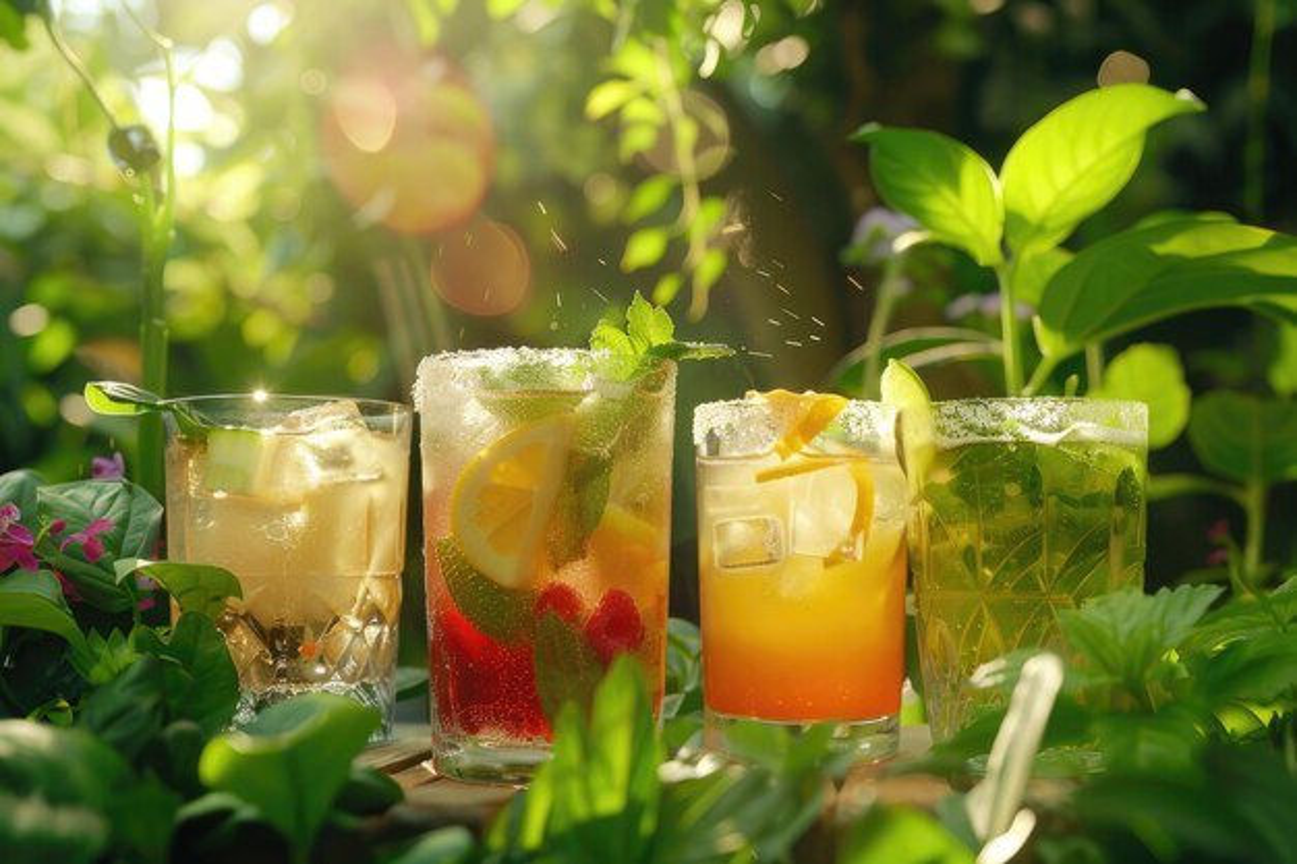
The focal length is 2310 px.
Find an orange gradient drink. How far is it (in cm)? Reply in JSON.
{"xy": [802, 566], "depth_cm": 76.1}
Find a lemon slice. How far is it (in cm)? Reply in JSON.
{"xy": [510, 500], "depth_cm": 72.2}
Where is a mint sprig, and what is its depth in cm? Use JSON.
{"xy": [647, 340], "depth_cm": 72.4}
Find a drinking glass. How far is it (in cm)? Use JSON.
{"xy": [537, 543], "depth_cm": 71.6}
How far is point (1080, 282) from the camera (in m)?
0.82
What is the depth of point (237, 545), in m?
0.80
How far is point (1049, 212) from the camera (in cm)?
83.6
